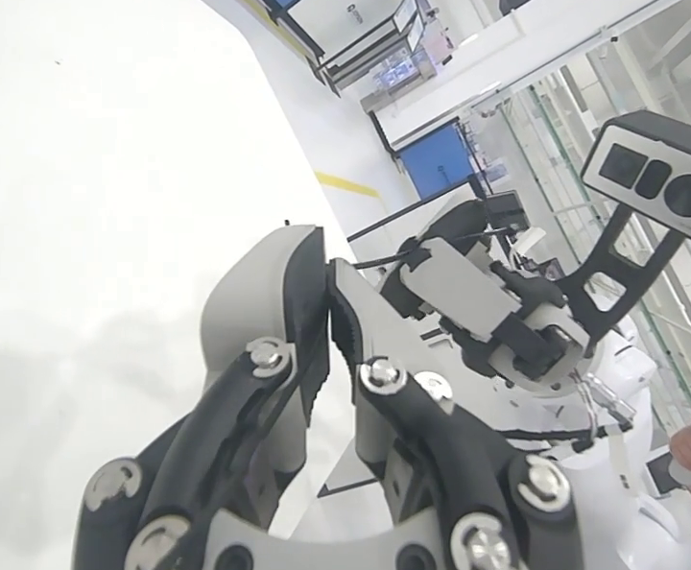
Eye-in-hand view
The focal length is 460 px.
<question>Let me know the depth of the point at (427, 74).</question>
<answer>4.17 m.</answer>
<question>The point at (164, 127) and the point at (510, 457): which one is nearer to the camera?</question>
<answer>The point at (510, 457).</answer>
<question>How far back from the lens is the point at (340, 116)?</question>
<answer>3.74 m.</answer>
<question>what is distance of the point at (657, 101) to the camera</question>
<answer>4.10 m.</answer>
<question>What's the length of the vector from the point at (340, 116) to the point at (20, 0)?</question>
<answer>3.71 m.</answer>
